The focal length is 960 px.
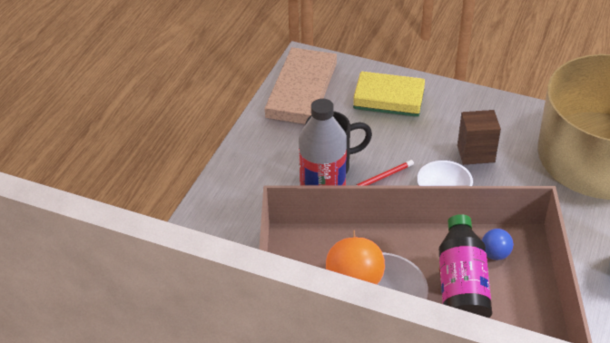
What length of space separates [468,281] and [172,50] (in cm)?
175.6

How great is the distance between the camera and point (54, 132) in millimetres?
2496

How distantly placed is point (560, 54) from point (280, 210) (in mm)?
1596

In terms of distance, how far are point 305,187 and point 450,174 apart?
9.52 inches

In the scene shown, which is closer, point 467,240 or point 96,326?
point 96,326

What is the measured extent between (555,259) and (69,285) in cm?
76.5

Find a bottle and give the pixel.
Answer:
[465,269]

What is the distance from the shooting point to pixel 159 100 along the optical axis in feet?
8.475

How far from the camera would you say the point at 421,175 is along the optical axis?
140.8cm

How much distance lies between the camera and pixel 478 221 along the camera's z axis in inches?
53.32

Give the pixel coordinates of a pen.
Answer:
(386, 173)

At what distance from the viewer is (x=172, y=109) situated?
2.556 metres

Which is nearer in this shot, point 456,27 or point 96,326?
point 96,326

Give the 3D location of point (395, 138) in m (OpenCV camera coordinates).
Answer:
(0.141, -0.052, 1.494)

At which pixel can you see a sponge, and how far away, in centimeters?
[388, 93], 153.1 centimeters

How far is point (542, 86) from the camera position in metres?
2.599

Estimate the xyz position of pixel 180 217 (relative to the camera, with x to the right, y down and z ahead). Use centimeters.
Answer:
(-17.9, 6.6, 138.1)

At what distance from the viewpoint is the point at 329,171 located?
1.305 metres

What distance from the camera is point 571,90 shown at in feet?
4.868
